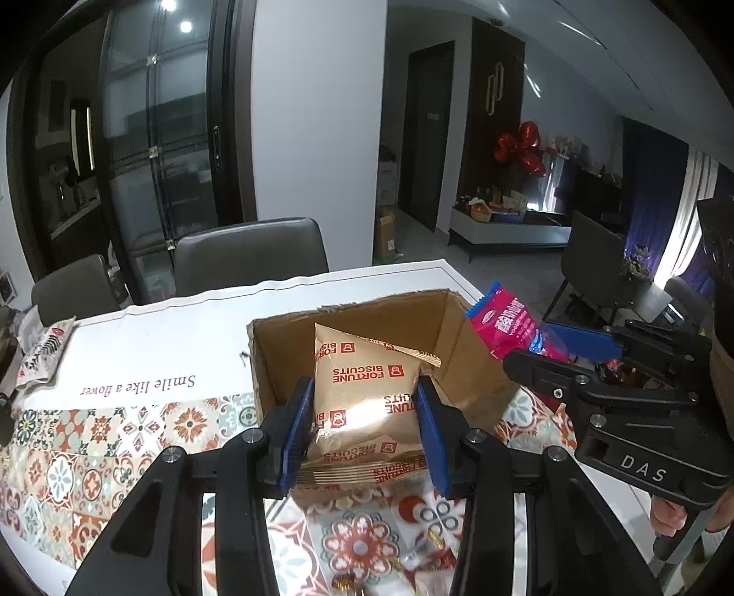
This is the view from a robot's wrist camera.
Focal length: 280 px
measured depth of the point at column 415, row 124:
2780 millimeters
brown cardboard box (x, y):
column 285, row 362
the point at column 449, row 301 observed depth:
331 millimeters
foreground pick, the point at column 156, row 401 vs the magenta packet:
the magenta packet
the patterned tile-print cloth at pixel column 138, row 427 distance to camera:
293 millimeters
